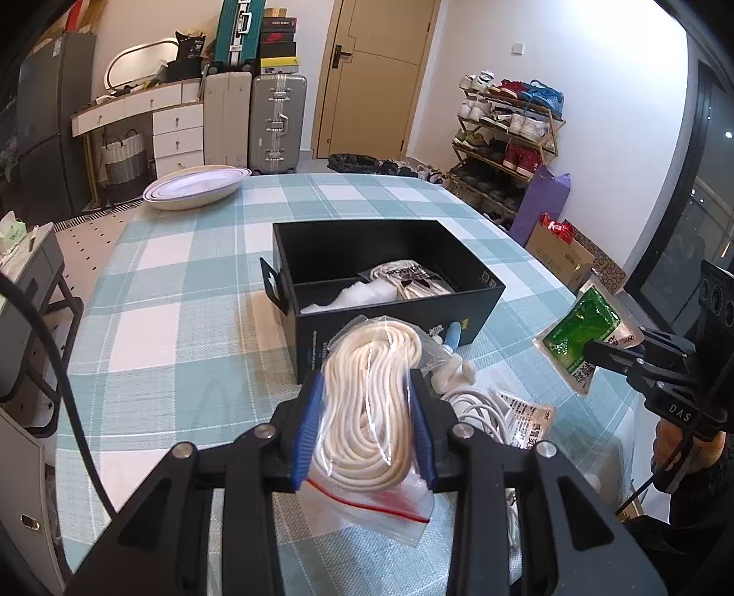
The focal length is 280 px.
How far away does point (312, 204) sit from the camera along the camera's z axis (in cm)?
44.9

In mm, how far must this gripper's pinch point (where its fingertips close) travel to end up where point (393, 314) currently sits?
66

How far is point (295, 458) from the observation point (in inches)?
2.79

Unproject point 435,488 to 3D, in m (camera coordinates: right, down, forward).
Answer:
(0.019, 0.051, 0.064)

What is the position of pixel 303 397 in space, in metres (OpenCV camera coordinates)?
(-0.023, 0.034, 0.098)

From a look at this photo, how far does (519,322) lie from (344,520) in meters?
0.291

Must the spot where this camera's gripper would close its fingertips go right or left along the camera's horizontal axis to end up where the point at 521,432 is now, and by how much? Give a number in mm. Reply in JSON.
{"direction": "right", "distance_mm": 127}

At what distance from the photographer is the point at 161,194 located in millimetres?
357

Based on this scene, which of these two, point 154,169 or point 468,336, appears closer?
point 468,336

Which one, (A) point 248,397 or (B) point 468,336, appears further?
(B) point 468,336

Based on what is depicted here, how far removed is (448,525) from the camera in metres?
0.138

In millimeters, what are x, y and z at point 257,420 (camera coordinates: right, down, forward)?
(-76, 82, 176)

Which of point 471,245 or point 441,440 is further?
point 471,245

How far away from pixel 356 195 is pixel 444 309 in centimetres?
38.0

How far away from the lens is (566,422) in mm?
209

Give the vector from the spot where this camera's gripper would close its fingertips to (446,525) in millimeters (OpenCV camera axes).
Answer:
(54, 111, 8)

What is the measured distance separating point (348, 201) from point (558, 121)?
58.88 inches

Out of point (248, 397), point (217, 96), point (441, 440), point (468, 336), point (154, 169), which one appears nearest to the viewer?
point (441, 440)

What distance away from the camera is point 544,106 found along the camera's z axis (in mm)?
953

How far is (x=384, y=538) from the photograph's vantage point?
13.0 cm

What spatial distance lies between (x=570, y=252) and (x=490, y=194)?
2.108 feet

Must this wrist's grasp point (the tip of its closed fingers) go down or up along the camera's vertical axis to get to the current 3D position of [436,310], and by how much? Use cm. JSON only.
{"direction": "up", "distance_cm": 3.1}

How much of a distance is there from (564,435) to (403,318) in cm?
19.9

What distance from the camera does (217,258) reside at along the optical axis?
300 mm

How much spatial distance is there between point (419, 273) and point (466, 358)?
9.8cm

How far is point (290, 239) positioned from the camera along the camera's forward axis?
0.246 metres

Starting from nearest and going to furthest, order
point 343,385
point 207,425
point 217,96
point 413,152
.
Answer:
point 343,385, point 207,425, point 217,96, point 413,152
